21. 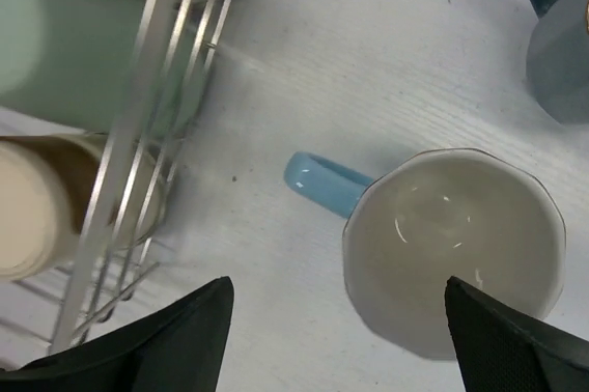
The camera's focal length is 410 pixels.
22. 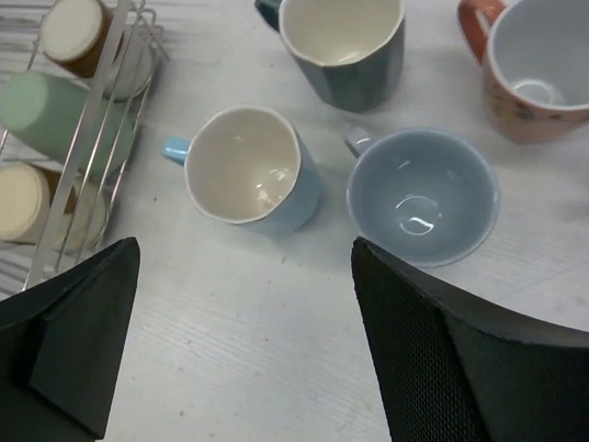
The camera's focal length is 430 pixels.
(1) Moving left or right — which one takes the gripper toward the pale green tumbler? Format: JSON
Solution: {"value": "left"}
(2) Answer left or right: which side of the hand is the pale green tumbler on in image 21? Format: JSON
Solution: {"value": "left"}
